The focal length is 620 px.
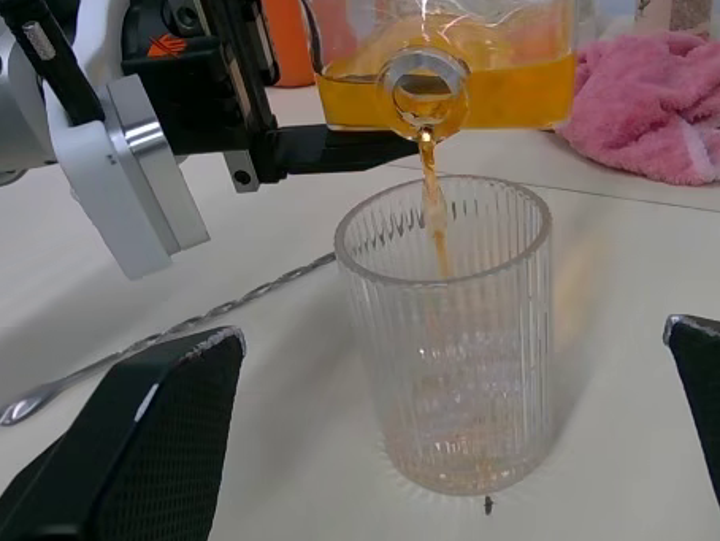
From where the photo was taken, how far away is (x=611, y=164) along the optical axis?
0.390 metres

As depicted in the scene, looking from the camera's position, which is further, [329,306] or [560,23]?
[329,306]

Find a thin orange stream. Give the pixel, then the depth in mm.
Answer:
[436,199], 225 mm

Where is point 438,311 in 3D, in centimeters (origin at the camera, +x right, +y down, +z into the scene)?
(2.2, 1.2, 17.5)

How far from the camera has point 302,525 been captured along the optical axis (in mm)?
220

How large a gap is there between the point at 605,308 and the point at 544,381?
9.1 cm

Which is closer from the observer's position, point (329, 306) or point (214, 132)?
point (214, 132)

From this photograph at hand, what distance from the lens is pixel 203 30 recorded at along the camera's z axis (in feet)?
0.656

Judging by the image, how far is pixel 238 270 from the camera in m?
0.377

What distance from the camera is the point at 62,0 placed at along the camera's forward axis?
21.4cm

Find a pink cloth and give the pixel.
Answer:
(666,97)

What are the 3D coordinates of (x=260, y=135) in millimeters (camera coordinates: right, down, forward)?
(-35, -48, 228)

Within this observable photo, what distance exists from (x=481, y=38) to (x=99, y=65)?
118 millimetres

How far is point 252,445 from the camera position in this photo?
257 millimetres

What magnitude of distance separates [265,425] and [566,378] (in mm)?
129

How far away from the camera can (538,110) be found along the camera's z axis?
0.208 m

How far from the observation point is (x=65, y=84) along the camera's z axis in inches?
7.30

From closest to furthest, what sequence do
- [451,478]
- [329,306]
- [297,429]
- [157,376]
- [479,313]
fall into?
[157,376] < [479,313] < [451,478] < [297,429] < [329,306]
